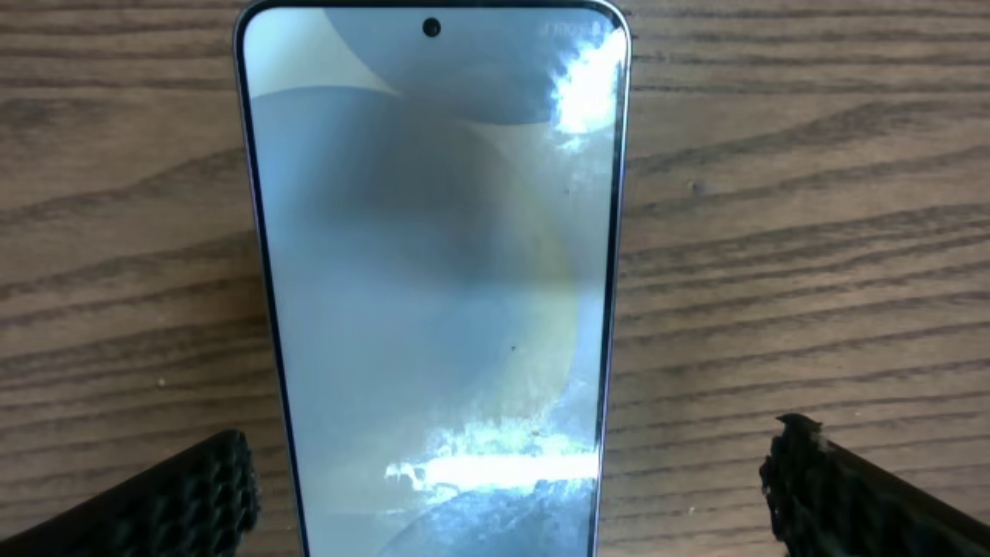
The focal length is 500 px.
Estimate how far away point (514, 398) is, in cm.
11.8
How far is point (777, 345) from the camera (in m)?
0.125
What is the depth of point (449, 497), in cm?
12.4
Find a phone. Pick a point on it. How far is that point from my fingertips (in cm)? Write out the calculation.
Where the fingertips would meet: at (491, 457), depth: about 9.5 cm
Phone: at (435, 109), depth: about 9.9 cm
Ahead = object depth - fingertip depth = 9.9 - 9.5 = 0.4 cm
Right of the fingertips: about -1.1 cm
Down from the fingertips: about -6.7 cm
Total distance = sqrt(ahead^2 + right^2 + down^2) = sqrt(0.4^2 + (-1.1)^2 + (-6.7)^2) = 6.8 cm
